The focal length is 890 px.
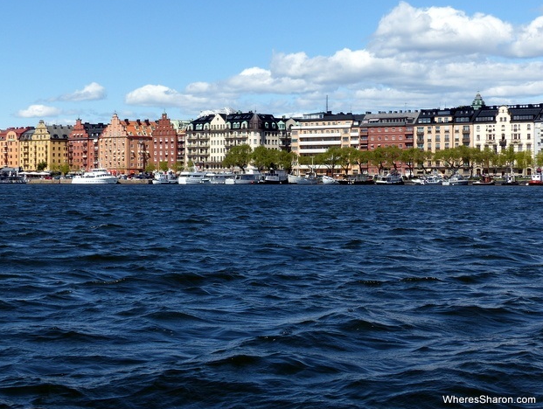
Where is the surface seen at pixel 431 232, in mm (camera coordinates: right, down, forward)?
(7184, 1237, 40097)

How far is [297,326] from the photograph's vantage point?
15.5 metres

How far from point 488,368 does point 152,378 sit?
15.5 ft

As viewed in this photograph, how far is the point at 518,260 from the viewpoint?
26833mm

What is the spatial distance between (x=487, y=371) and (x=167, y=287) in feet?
32.0

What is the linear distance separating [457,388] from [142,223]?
36592 mm

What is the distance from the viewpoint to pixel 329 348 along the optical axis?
14055 millimetres

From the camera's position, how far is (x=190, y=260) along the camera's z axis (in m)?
26.4

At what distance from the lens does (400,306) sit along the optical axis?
58.1 feet

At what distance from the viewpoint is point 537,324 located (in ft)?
51.8

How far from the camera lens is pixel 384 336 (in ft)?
48.5

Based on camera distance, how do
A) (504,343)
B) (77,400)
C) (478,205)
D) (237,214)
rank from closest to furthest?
(77,400) → (504,343) → (237,214) → (478,205)

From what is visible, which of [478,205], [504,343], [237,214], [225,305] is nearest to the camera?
[504,343]

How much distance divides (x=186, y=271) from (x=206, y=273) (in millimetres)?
578

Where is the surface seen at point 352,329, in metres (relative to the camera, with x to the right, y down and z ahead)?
(1.39, 2.15, 15.28)

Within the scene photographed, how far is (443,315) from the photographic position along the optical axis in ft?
54.8

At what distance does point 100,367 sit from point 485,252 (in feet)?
64.8

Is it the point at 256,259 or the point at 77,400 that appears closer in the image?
the point at 77,400

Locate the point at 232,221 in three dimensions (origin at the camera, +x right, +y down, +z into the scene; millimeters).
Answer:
(-2161, 937, 48993)

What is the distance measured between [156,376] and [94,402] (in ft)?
3.95

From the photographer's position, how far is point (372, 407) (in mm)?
10995

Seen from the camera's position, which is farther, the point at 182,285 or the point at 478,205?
the point at 478,205
